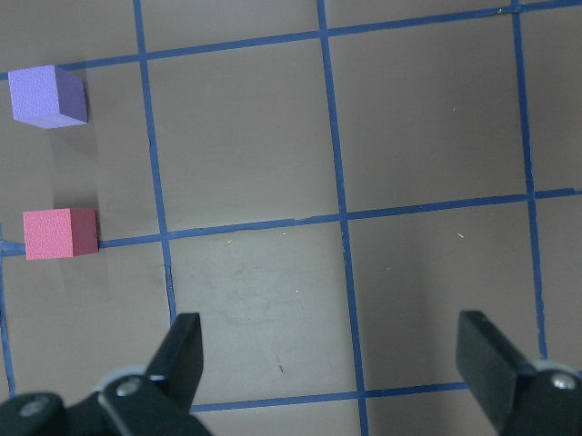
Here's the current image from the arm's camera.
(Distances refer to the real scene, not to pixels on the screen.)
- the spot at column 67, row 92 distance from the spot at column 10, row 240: 22.0 centimeters
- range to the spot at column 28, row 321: 57.8 centimeters
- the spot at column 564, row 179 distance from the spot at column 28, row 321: 73.3 centimeters
